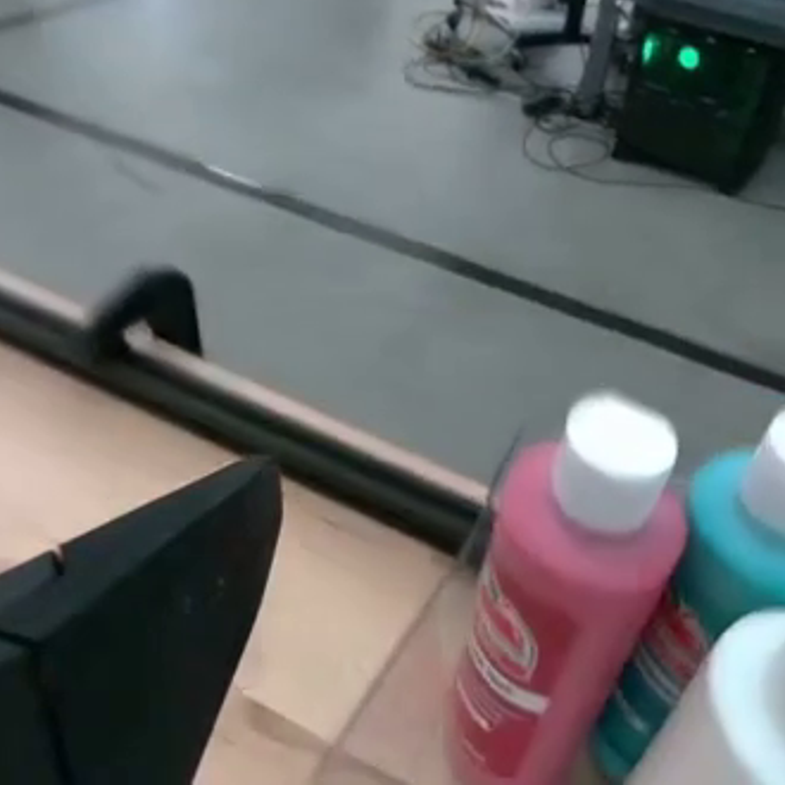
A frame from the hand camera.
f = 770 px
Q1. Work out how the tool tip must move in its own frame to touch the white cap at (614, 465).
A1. 1.8 cm to the right / 3.0 cm down / 6.4 cm forward.

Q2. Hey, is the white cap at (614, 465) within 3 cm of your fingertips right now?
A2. No.

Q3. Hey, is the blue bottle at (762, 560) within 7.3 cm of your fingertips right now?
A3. No.

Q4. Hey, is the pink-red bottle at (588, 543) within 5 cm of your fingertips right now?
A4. No.

